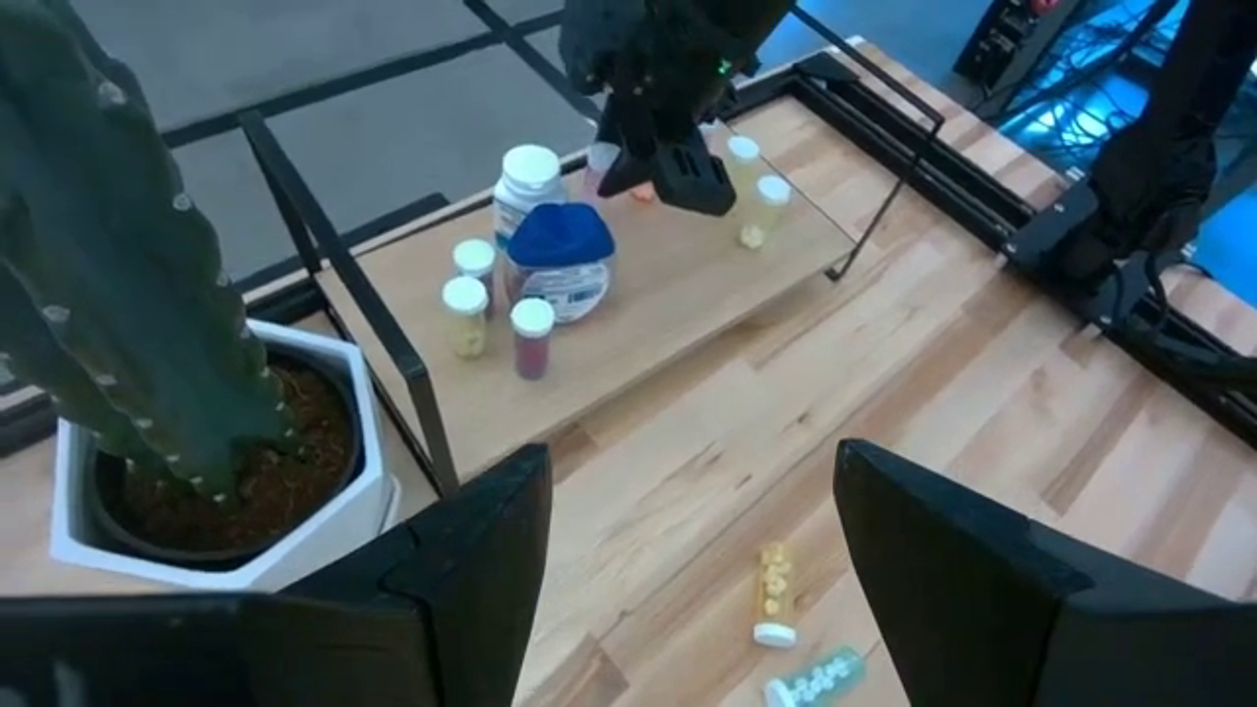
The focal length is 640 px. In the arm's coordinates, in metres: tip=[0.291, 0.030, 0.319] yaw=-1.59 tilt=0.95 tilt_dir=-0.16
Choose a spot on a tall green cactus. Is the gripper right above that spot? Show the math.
Tall green cactus: pixel (124, 332)
Spot straight below the gripper: (546, 694)
Offset right in the picture ~ -0.141 m
Offset up in the picture ~ 0.057 m
Picture right, in the arm's axes = (cos(yaw), sin(yaw)) = (cos(-1.59), sin(-1.59)) = (-0.019, -1.000)
Picture up, in the arm's axes = (-sin(yaw), cos(yaw)) = (1.000, -0.019)
Move = offset right * picture right + offset up * picture up = -0.141 * (-0.019, -1.000) + 0.057 * (1.000, -0.019) = (0.060, 0.140) m
New position = tip + move = (0.291, 0.030) + (0.060, 0.140) = (0.351, 0.170) m
Distance to move = sqrt(0.060**2 + 0.140**2) = 0.152 m
Lined up (within 0.02 m)? 0.152 >= 0.02, so no
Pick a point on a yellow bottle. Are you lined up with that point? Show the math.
Yellow bottle: pixel (774, 582)
Spot straight below the gripper: (546, 694)
Offset right in the picture ~ 0.149 m
Offset up in the picture ~ 0.070 m
Picture right, in the arm's axes = (cos(yaw), sin(yaw)) = (cos(-1.59), sin(-1.59)) = (-0.019, -1.000)
Picture up, in the arm's axes = (-sin(yaw), cos(yaw)) = (1.000, -0.019)
Move = offset right * picture right + offset up * picture up = 0.149 * (-0.019, -1.000) + 0.070 * (1.000, -0.019) = (0.067, -0.150) m
New position = tip + move = (0.291, 0.030) + (0.067, -0.150) = (0.358, -0.120) m
Distance to move = sqrt(0.067**2 + (-0.150)**2) = 0.164 m
Lined up (within 0.02 m)? 0.164 >= 0.02, so no
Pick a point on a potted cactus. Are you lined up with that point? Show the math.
Potted cactus: pixel (224, 484)
Spot straight below the gripper: (546, 694)
Offset right in the picture ~ -0.153 m
Offset up in the picture ~ 0.061 m
Picture right, in the arm's axes = (cos(yaw), sin(yaw)) = (cos(-1.59), sin(-1.59)) = (-0.019, -1.000)
Picture up, in the arm's axes = (-sin(yaw), cos(yaw)) = (1.000, -0.019)
Move = offset right * picture right + offset up * picture up = -0.153 * (-0.019, -1.000) + 0.061 * (1.000, -0.019) = (0.064, 0.152) m
New position = tip + move = (0.291, 0.030) + (0.064, 0.152) = (0.355, 0.182) m
Distance to move = sqrt(0.064**2 + 0.152**2) = 0.165 m
Lined up (within 0.02 m)? 0.165 >= 0.02, so no
